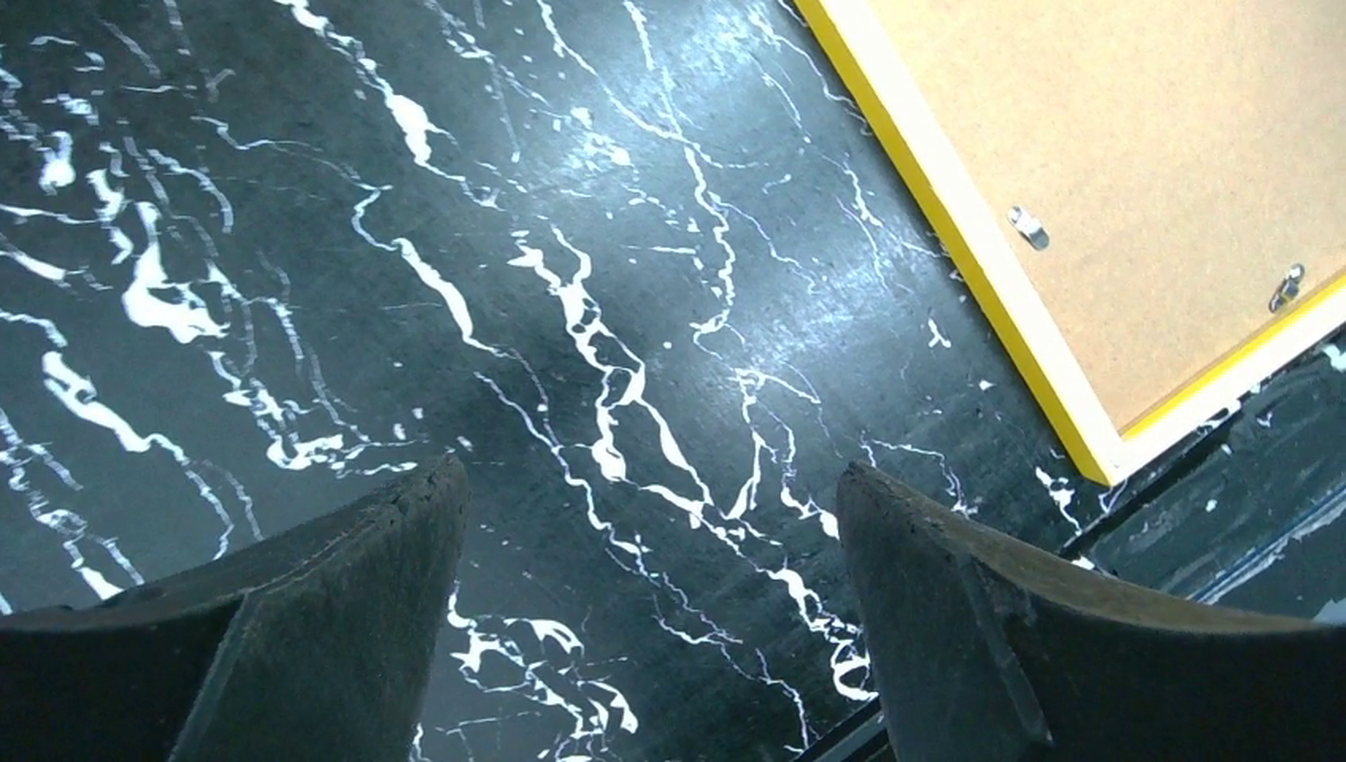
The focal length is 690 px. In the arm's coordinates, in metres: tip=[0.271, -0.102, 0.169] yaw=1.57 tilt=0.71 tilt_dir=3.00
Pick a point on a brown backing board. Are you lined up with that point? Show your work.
Brown backing board: pixel (1142, 115)
Where the gripper would land, going straight down: (611, 366)
Gap right in the picture ≈ 0.231 m
Gap up in the picture ≈ 0.108 m
Picture right, in the arm's axes = (cos(yaw), sin(yaw)) = (cos(1.57), sin(1.57)) = (0.001, 1.000)
Picture up, in the arm's axes = (-sin(yaw), cos(yaw)) = (-1.000, 0.001)
Move = gap right × picture right + gap up × picture up = 0.231 × (0.001, 1.000) + 0.108 × (-1.000, 0.001) = (-0.108, 0.231) m
Target = tip + move = (0.271, -0.102) + (-0.108, 0.231) = (0.163, 0.129) m
Distance to move = √((-0.108)² + 0.231²) = 0.255 m
Lined up (within 0.02 m)? 0.255 ≥ 0.02, so no
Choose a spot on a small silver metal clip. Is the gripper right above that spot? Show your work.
Small silver metal clip: pixel (1288, 292)
Where the gripper would land, going straight down: (611, 366)
Gap right in the picture ≈ 0.315 m
Gap up in the picture ≈ 0.031 m
Picture right, in the arm's axes = (cos(yaw), sin(yaw)) = (cos(1.57), sin(1.57)) = (0.001, 1.000)
Picture up, in the arm's axes = (-sin(yaw), cos(yaw)) = (-1.000, 0.001)
Move = gap right × picture right + gap up × picture up = 0.315 × (0.001, 1.000) + 0.031 × (-1.000, 0.001) = (-0.031, 0.315) m
Target = tip + move = (0.271, -0.102) + (-0.031, 0.315) = (0.240, 0.213) m
Distance to move = √((-0.031)² + 0.315²) = 0.317 m
Lined up (within 0.02 m)? 0.317 ≥ 0.02, so no
